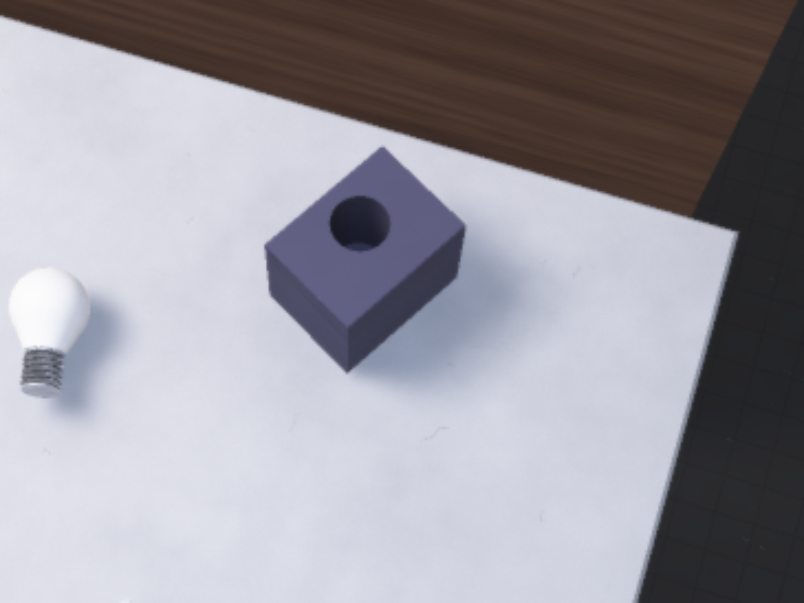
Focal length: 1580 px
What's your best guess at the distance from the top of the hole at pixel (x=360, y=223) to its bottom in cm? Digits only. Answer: 5
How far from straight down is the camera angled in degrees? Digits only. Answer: 22
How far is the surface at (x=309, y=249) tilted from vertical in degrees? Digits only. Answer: 90
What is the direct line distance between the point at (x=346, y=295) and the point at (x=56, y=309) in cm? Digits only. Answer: 12
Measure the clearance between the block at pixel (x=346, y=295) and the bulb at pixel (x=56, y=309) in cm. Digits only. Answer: 8
